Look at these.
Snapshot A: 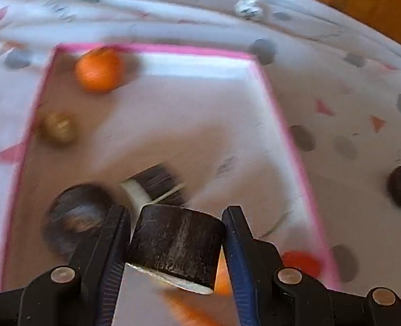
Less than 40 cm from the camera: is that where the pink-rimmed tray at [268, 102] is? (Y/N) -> Y
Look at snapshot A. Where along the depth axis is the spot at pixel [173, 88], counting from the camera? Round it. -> 28 cm
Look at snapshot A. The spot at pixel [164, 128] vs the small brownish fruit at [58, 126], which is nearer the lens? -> The small brownish fruit at [58, 126]
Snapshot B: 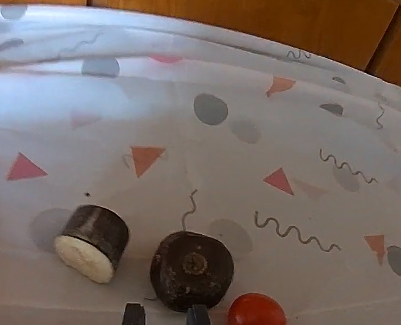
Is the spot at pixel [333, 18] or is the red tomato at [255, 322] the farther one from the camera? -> The spot at pixel [333, 18]
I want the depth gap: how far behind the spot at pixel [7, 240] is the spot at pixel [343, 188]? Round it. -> 12 cm
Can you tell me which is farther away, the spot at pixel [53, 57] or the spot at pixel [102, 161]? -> The spot at pixel [53, 57]
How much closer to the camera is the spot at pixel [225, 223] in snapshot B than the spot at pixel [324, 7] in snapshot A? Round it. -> 21 cm
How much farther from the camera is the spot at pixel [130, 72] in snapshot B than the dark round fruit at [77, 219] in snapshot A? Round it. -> 11 cm
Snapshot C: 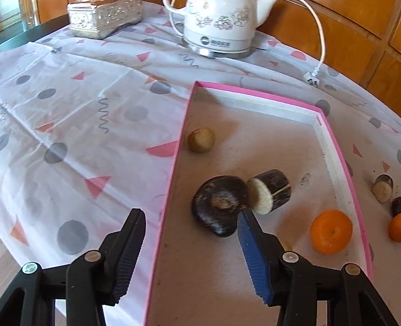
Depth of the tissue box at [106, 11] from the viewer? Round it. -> 38 cm
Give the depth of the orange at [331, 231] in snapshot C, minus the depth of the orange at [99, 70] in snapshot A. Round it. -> -8 cm
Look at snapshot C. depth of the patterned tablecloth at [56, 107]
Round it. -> 25 cm
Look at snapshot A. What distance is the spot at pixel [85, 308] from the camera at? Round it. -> 7 cm
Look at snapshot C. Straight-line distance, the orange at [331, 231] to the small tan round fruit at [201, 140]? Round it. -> 15 cm
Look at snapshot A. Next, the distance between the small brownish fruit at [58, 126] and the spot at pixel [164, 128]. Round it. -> 8 cm
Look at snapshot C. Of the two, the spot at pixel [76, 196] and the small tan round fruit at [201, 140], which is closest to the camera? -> The spot at pixel [76, 196]
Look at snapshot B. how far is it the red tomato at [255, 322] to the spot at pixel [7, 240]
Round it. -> 14 cm
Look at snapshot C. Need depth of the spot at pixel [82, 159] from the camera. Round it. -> 21 cm
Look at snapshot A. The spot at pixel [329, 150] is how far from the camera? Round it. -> 29 cm
